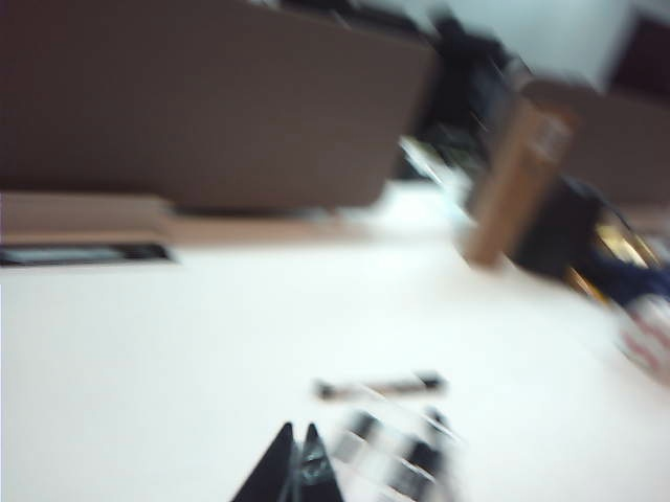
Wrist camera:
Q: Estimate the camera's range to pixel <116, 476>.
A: Around 36 centimetres.
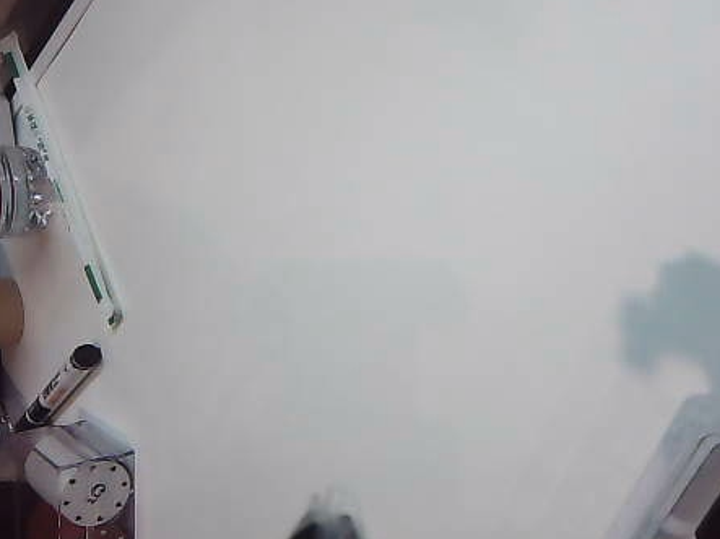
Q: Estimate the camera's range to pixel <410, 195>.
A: Around 27 centimetres.
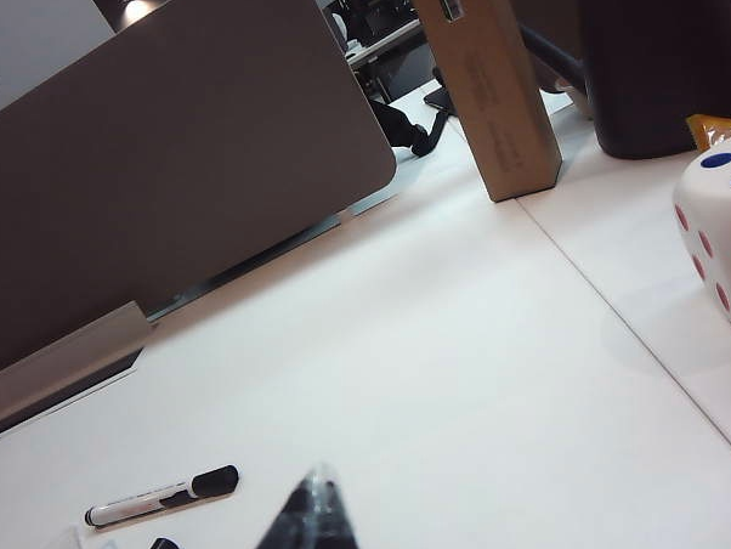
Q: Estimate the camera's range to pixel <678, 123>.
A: Around 50 centimetres.
